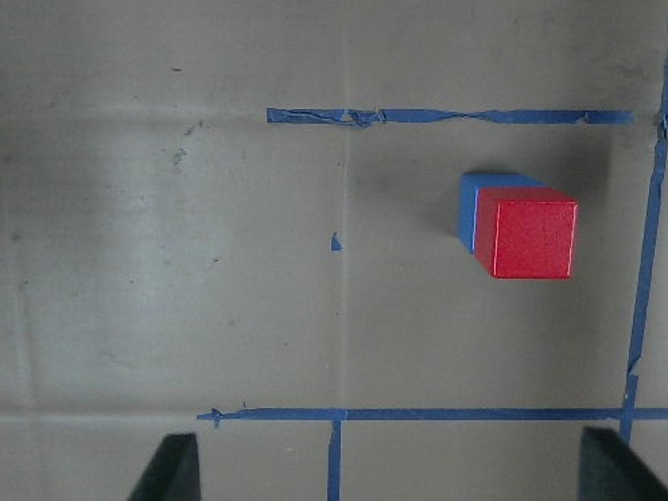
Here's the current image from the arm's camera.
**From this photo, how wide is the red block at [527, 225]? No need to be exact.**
Somewhere near 0.06 m.

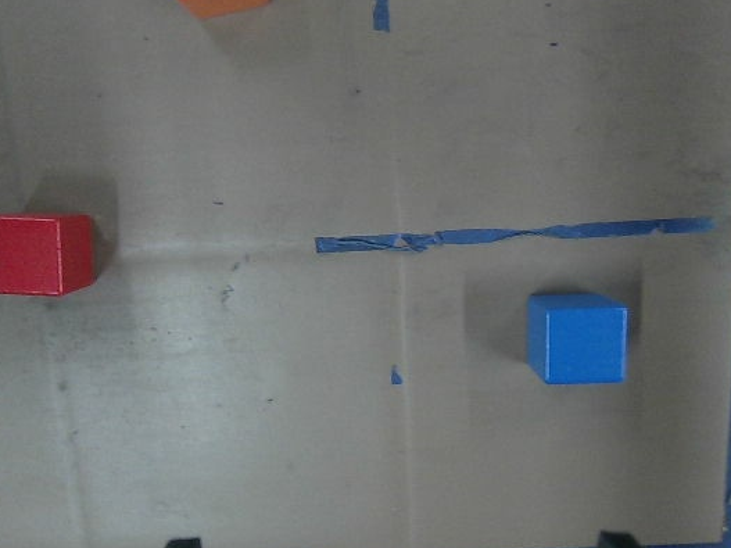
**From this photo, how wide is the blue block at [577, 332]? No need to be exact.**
Somewhere near 0.06 m.

